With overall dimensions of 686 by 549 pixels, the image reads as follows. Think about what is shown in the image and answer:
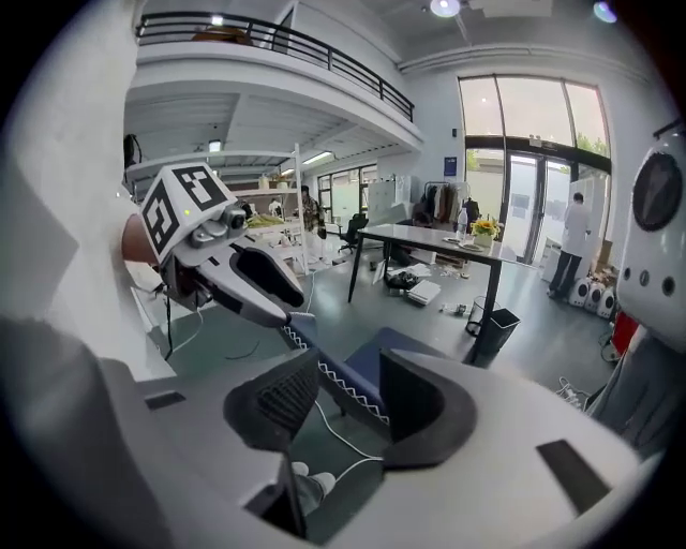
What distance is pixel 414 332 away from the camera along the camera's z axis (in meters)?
1.233

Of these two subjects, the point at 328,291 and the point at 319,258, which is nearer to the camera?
the point at 328,291

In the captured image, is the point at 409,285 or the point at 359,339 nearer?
the point at 359,339

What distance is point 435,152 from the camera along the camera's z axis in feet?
10.212

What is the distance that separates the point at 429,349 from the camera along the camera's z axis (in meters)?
0.588

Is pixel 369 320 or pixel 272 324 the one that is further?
pixel 369 320

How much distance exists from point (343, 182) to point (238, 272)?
6.301m

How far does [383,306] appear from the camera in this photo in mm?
1598

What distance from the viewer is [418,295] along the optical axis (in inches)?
62.32

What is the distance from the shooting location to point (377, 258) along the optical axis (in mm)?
2972

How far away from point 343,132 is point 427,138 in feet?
7.202

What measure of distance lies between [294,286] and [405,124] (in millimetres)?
4156

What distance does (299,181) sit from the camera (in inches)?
69.79

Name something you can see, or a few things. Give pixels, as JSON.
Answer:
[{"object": "backrest", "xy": [348, 375]}]

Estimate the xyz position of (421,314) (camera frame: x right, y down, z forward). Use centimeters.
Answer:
(73.8, 43.4, 143.5)

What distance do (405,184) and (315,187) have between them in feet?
12.304

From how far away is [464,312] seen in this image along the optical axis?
138.6 cm

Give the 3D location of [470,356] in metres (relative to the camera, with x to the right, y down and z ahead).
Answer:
(0.935, 0.651, 0.941)
